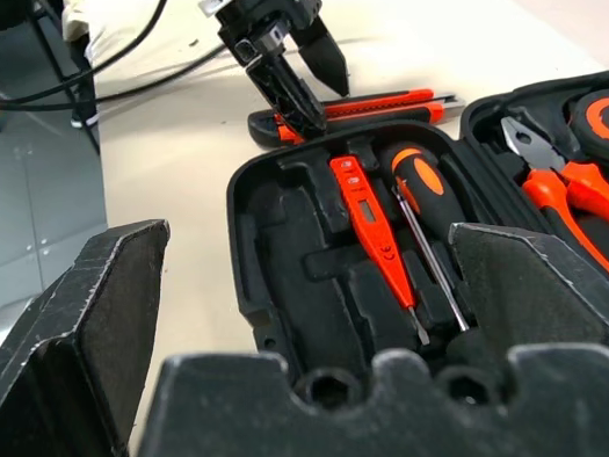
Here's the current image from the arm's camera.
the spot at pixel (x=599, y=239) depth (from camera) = 9.3 in
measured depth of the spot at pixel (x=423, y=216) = 9.9 in
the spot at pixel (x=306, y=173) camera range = 10.8 in
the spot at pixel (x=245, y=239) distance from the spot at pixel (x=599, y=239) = 7.0 in
